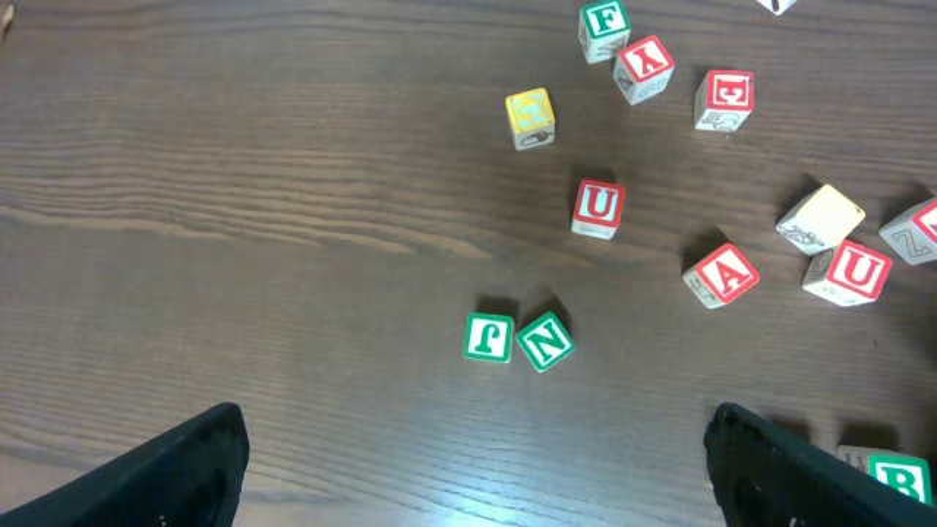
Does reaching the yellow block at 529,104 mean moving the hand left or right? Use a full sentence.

The lateral correction needed for the yellow block at 529,104 is to the right.

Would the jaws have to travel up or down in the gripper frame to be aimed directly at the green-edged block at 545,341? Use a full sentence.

In gripper coordinates, the vertical direction toward the green-edged block at 545,341 is down.

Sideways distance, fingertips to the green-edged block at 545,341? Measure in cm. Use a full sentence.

Taken left-right from the claw, the green-edged block at 545,341 is located 4.8 cm to the right.

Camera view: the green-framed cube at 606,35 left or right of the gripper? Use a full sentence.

Relative to the end effector, the green-framed cube at 606,35 falls on the right.

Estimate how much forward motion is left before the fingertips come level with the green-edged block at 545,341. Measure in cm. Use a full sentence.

The fingertips would draw level with the green-edged block at 545,341 after a forward move of 18.4 cm.

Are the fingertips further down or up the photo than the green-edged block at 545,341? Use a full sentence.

The fingertips are further down in the photo.

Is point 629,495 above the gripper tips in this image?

No.

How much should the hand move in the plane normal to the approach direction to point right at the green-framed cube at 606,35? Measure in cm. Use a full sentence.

To line the gripper up with the green-framed cube at 606,35 in its own frame, it should move 9.9 cm to the right and 7.0 cm up.

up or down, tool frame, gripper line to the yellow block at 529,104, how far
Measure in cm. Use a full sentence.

Aligning the fingers with the yellow block at 529,104, as seen in the wrist camera, takes a vertical move of 2.5 cm up.

